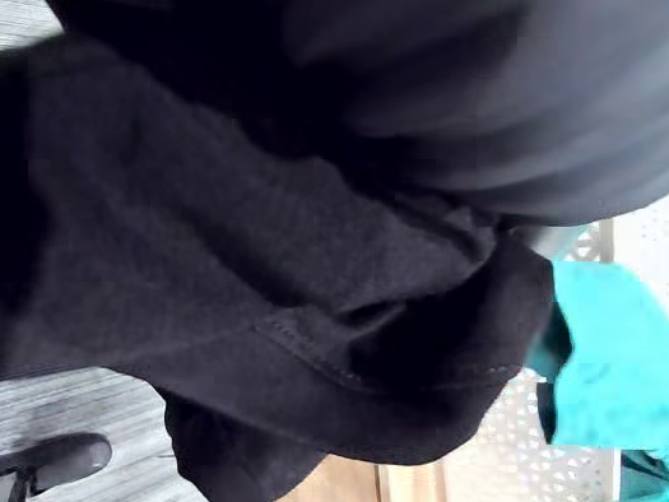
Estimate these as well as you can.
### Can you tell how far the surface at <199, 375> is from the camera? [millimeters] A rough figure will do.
72 millimeters

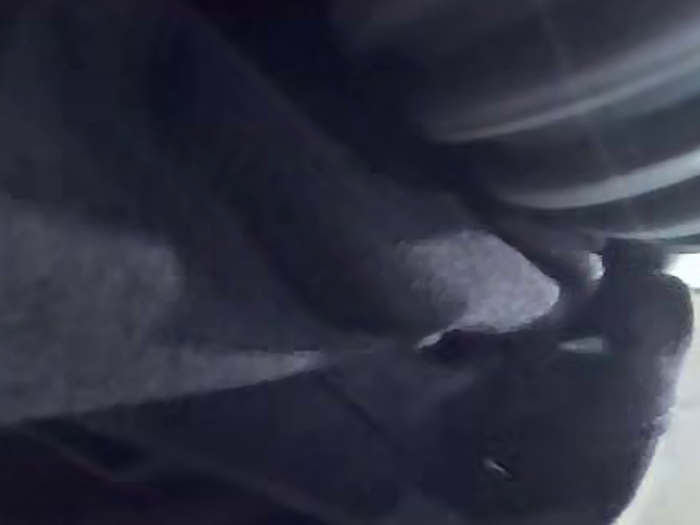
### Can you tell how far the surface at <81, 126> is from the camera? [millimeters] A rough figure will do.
62 millimeters

